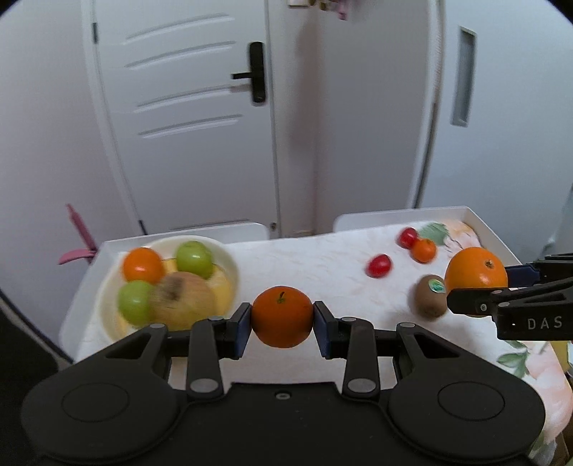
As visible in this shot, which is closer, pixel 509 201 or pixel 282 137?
pixel 509 201

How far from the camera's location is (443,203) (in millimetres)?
505

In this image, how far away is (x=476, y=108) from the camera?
0.37 meters

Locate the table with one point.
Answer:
(315,262)

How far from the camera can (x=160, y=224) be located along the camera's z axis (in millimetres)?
1356

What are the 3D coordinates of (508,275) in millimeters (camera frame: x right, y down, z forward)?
(192, 24, 167)

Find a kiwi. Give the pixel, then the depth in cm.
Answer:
[429,296], 27.7 cm

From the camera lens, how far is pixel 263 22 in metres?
0.80

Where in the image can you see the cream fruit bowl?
[229,265]

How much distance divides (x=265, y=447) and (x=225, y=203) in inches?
53.46

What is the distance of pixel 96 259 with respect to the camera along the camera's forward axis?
0.34 meters

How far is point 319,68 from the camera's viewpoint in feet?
2.99

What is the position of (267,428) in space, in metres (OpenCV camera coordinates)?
(-0.003, 0.038, 0.047)

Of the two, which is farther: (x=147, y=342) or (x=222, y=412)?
(x=147, y=342)

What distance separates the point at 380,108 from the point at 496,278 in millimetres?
512

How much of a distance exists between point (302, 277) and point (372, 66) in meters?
0.52

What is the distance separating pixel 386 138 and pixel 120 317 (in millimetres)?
602

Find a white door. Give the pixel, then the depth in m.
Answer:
[186,108], 1.003 m

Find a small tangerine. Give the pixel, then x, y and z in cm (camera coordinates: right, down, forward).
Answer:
(282, 317), at (-0.1, 3.6, 13.3)

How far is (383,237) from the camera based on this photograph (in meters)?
0.41

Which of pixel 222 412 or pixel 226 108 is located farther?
pixel 226 108

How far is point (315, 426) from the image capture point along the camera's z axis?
4.8 cm
